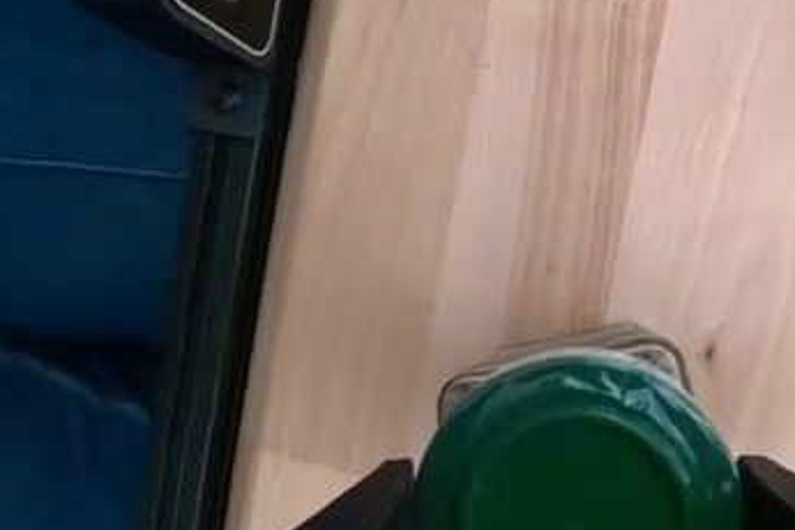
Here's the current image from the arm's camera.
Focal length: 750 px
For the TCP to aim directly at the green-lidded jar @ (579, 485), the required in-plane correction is 2 millimeters left and 8 millimeters up.
